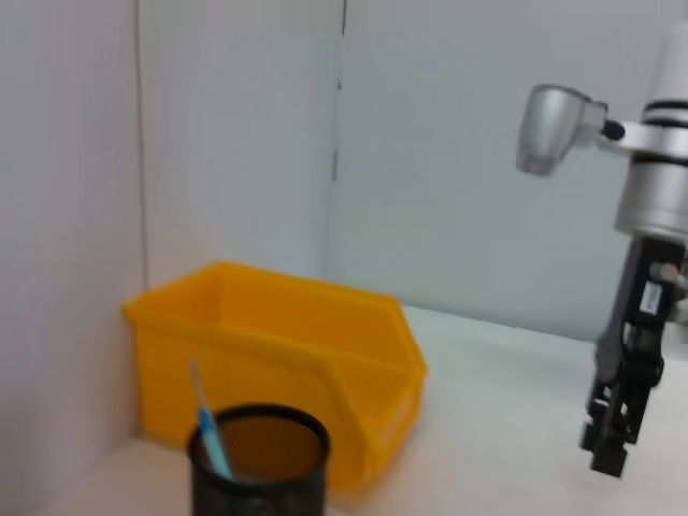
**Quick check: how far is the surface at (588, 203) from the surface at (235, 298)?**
Measured in 3D, the distance from the surface at (588, 203) to the surface at (235, 298) is 0.441 metres.

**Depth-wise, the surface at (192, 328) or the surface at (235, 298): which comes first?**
Between the surface at (235, 298) and the surface at (192, 328), the nearer to the camera turns out to be the surface at (192, 328).

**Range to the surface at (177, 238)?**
The depth of the surface at (177, 238) is 0.572 metres.

